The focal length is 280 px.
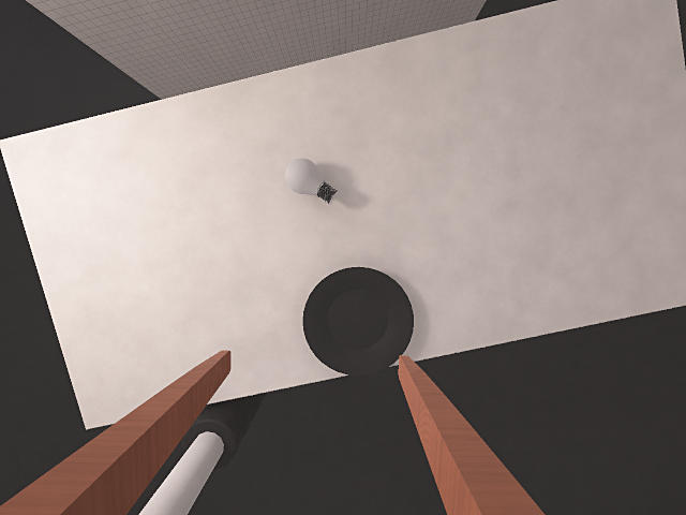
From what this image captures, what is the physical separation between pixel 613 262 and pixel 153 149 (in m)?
0.751

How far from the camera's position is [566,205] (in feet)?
1.440

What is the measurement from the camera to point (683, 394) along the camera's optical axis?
1.141 meters

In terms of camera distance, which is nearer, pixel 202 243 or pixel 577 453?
pixel 202 243

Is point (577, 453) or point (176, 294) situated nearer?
point (176, 294)

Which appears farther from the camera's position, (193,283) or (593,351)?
(593,351)

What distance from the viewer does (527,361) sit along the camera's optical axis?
1.144 meters

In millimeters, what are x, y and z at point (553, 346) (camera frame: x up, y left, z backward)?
(-359, -855, -1137)

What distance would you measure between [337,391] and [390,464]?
392 mm

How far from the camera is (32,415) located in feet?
3.960

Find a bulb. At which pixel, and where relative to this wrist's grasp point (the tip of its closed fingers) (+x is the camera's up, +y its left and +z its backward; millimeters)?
[309,180], offset (155, 36, -276)

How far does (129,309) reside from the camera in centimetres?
46.6

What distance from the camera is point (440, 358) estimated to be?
115.1 cm

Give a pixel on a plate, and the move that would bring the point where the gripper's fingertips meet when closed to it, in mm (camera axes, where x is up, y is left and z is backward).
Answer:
[358,321], offset (-58, -38, -333)

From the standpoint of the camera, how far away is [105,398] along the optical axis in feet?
1.572

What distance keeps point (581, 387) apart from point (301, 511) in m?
1.289

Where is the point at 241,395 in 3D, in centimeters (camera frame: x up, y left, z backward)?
(-23.3, 17.1, -47.4)

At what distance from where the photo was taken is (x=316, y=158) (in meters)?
0.441

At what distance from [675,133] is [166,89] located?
1.248 m
